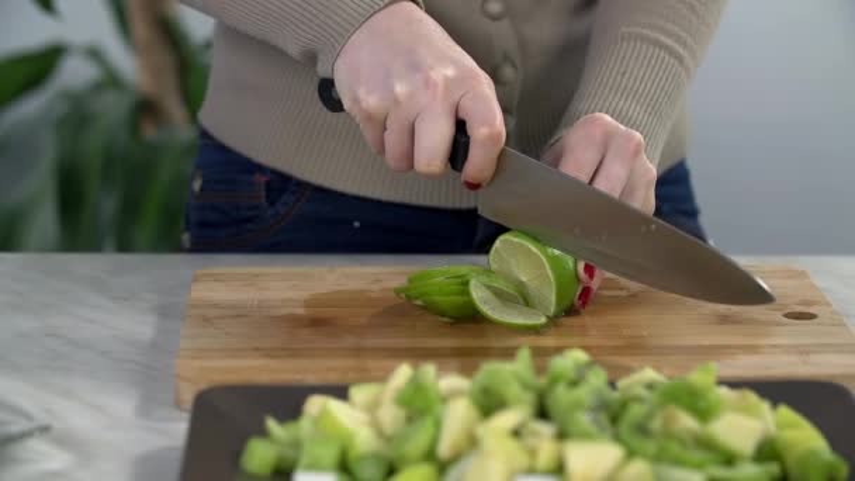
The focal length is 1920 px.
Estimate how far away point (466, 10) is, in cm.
127.0
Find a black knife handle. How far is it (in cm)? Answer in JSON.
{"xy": [456, 141], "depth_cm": 113.9}
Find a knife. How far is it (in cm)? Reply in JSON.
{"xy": [596, 227], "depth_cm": 114.1}
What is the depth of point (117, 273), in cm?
129.5
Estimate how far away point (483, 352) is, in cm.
114.1
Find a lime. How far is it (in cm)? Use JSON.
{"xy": [536, 272], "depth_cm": 118.1}
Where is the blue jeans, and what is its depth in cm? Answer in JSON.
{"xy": [345, 217], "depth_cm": 132.8}
